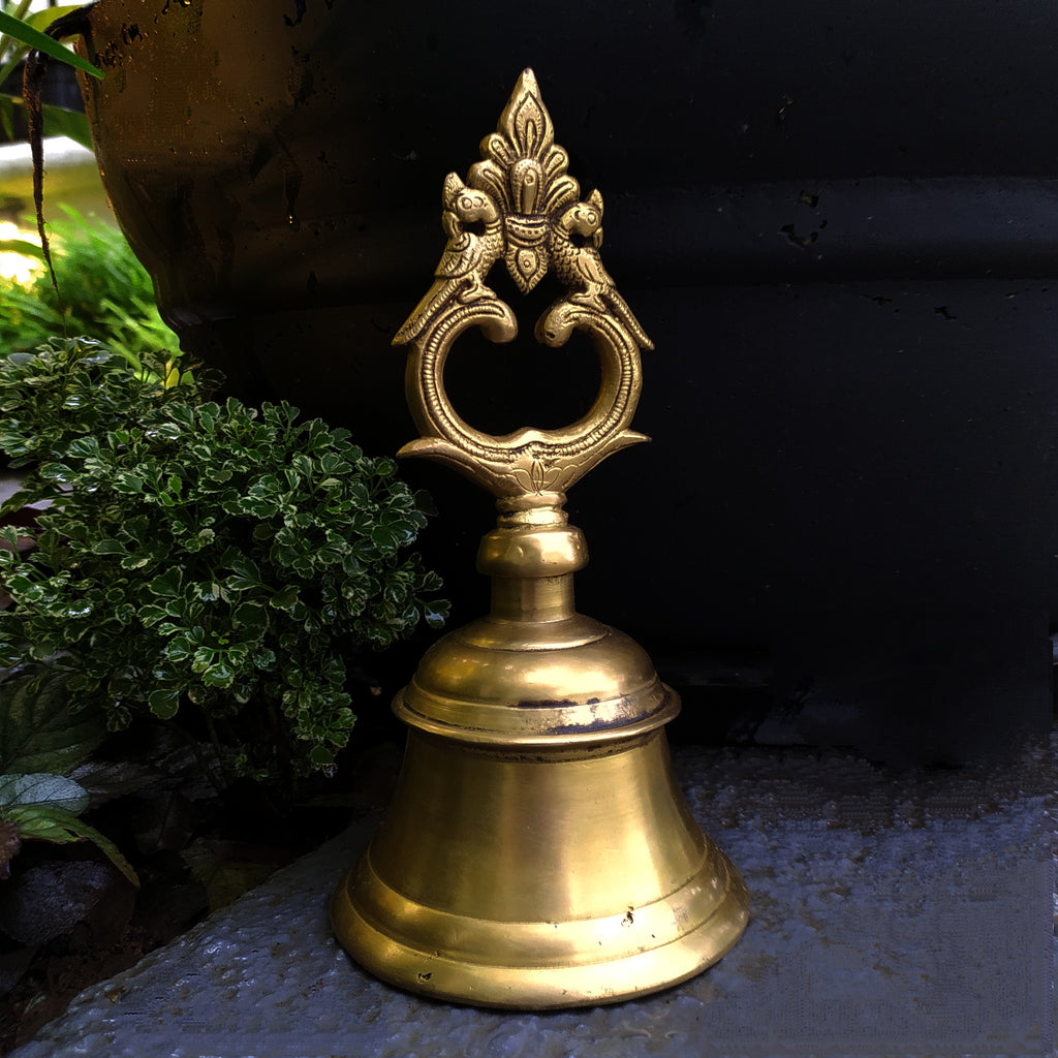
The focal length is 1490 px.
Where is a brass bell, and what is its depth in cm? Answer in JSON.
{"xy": [534, 679], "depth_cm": 34.4}
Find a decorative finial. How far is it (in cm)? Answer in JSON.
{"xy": [530, 248], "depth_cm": 35.7}
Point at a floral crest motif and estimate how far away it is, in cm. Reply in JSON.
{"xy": [525, 180], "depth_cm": 35.1}
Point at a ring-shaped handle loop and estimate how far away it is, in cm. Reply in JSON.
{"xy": [525, 444], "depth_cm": 35.5}
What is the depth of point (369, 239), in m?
0.41
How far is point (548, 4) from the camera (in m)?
0.37
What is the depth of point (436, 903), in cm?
34.3
